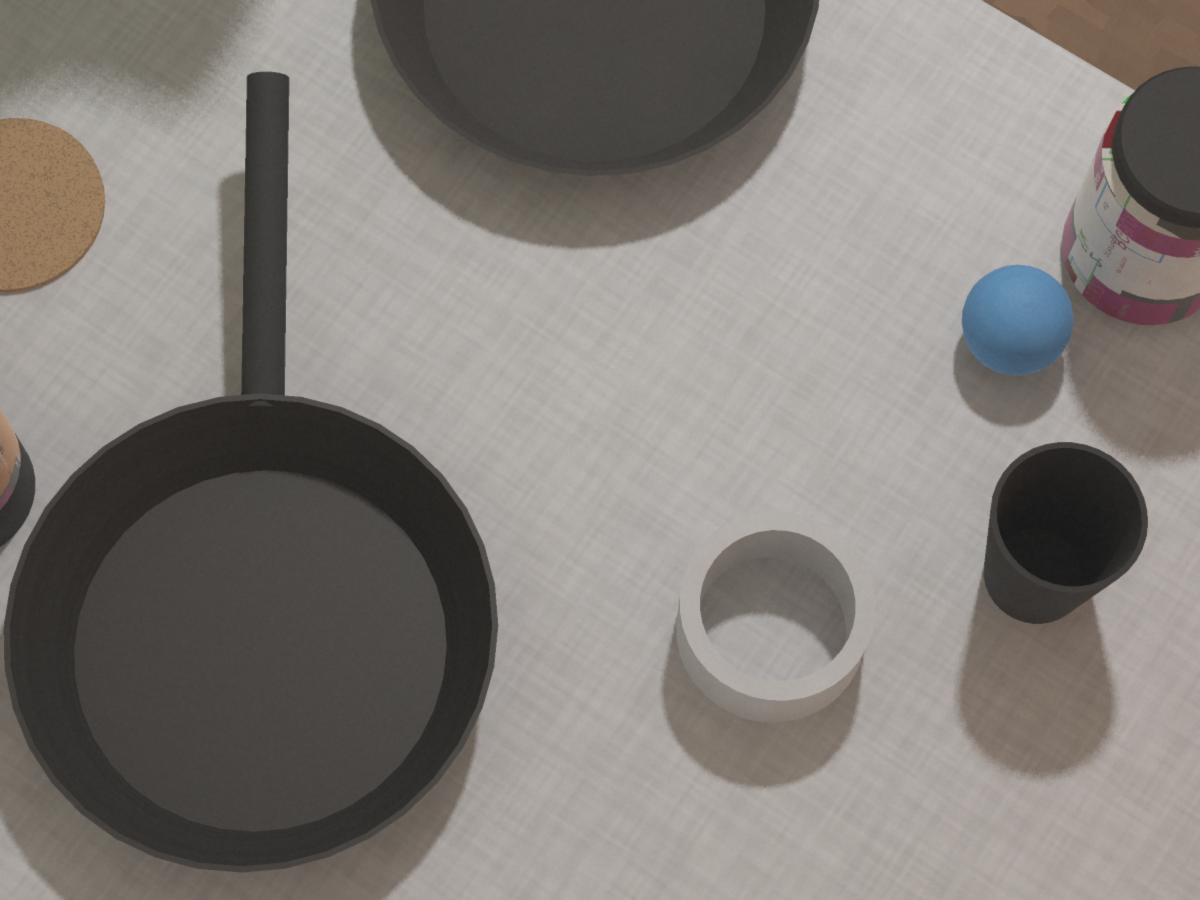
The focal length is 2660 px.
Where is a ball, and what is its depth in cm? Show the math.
Location: (1017, 320)
Endpoints: (978, 281), (1056, 359)
Size in the image = sqrt((1056 - 978)**2 + (359 - 281)**2) = 110 px
Real size ~ 5.6 cm
Depth = focal length * real size / size in the image = 2660 * 5.6 / 110 = 135.4 cm
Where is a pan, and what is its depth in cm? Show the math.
Location: (251, 605)
Endpoints: (136, 426), (495, 596)
Size in the image = sqrt((495 - 136)**2 + (596 - 426)**2) = 397 px
Real size ~ 20.0 cm
Depth = focal length * real size / size in the image = 2660 * 20.0 / 397 = 134.0 cm
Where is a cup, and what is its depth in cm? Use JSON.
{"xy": [1061, 530], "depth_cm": 134.7}
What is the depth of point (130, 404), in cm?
137.5
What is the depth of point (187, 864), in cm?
125.4
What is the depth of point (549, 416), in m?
1.375
